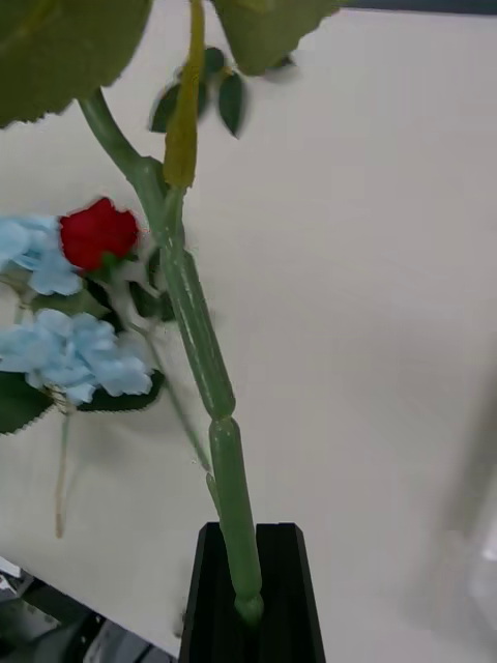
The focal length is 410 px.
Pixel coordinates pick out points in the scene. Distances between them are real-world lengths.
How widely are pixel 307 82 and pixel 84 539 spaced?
0.582 m

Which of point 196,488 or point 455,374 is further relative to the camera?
point 196,488

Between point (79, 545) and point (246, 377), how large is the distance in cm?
32.8

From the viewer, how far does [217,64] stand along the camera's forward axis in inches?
15.72

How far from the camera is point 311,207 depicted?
1.276 ft

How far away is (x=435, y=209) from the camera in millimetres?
356

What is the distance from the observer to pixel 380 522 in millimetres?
396

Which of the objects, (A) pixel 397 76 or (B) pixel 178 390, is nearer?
(A) pixel 397 76

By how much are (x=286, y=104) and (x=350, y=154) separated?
0.081 metres

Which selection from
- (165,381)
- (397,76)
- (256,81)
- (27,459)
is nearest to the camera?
(397,76)

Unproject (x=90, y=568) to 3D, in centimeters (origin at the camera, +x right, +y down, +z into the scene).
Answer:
(-19.6, 30.3, 51.8)

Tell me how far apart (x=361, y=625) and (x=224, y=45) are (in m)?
0.602

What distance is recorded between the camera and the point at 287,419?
41.7 cm

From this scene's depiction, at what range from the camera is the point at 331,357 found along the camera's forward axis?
0.396 meters

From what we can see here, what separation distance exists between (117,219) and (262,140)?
16.3cm

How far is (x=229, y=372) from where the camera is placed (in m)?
0.432

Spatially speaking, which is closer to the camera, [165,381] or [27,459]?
[165,381]

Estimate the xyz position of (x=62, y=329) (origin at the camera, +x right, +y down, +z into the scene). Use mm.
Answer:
(-175, -3, 394)

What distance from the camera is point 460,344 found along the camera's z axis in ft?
1.179

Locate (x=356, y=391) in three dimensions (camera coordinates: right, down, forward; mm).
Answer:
(109, 56, 392)

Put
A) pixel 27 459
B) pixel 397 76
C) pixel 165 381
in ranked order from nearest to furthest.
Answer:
pixel 397 76, pixel 165 381, pixel 27 459

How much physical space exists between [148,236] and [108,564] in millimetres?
408

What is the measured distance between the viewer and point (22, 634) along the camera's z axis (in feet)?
2.031
